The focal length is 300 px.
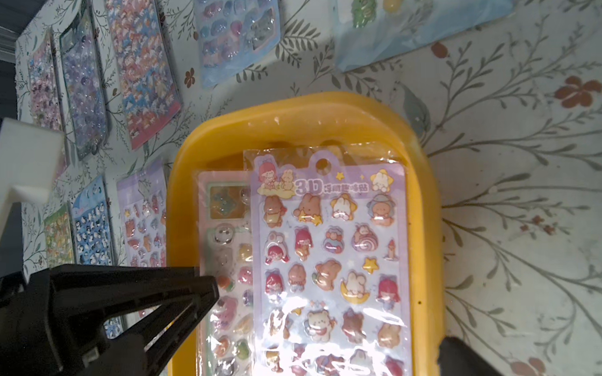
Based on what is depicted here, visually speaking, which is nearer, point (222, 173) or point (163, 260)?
point (222, 173)

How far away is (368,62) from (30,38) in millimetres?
646

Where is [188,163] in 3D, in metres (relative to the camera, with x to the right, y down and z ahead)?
(-0.071, -0.014, 0.186)

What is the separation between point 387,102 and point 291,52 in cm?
8.4

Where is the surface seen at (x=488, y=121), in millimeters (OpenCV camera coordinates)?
(96, -32, 157)

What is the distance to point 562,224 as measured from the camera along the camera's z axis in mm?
142

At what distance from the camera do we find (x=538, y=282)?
0.482 feet

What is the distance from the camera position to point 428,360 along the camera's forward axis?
132 mm

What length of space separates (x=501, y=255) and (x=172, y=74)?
0.301 metres

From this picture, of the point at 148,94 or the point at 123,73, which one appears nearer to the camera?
the point at 148,94

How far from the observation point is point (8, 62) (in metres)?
0.614

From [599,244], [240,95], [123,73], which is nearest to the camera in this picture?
[599,244]

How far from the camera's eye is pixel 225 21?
257 mm

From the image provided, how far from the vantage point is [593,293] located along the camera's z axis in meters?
0.137

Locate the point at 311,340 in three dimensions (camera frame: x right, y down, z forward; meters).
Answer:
(0.005, 0.080, 0.171)

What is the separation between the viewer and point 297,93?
0.219m

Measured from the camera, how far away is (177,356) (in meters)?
0.192

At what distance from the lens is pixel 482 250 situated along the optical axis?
15.9 centimetres

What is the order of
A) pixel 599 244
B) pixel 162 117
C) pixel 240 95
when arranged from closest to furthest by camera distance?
pixel 599 244, pixel 240 95, pixel 162 117

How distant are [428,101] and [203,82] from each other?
19.6cm

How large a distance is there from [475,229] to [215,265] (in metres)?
0.152

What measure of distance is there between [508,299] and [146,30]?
0.383 m

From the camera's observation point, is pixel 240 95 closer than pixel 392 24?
No
